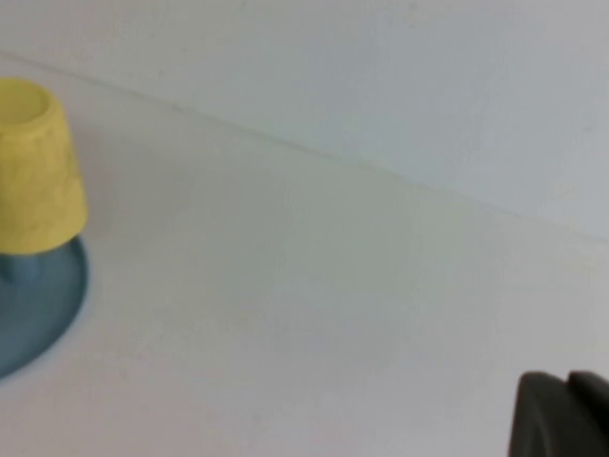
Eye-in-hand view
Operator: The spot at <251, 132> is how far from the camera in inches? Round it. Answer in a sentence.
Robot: The camera sees the spot at <251, 132> at a depth of 25in.
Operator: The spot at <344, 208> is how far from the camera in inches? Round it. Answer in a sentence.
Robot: The camera sees the spot at <344, 208> at a depth of 23in.
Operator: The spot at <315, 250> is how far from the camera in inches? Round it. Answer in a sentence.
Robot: The camera sees the spot at <315, 250> at a depth of 21in.
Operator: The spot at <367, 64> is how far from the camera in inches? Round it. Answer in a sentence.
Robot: The camera sees the spot at <367, 64> at a depth of 23in.
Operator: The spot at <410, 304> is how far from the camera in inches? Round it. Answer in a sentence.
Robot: The camera sees the spot at <410, 304> at a depth of 21in.
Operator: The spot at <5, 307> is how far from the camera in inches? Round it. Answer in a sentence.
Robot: The camera sees the spot at <5, 307> at a depth of 17in.
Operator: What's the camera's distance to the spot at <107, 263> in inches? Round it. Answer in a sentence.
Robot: The depth of the spot at <107, 263> is 19in.
